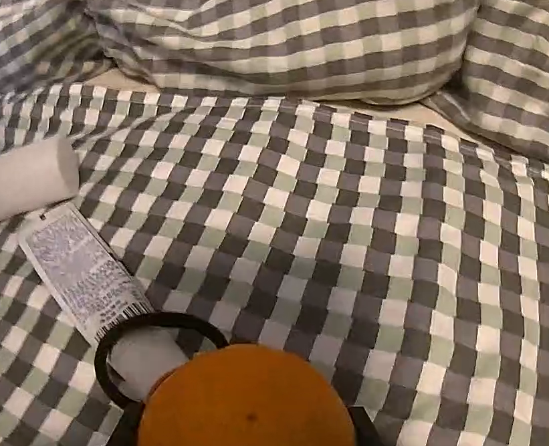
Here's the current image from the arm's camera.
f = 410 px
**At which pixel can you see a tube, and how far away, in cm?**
(x=83, y=266), 15 cm

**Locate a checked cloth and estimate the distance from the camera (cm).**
(x=481, y=287), 14 cm

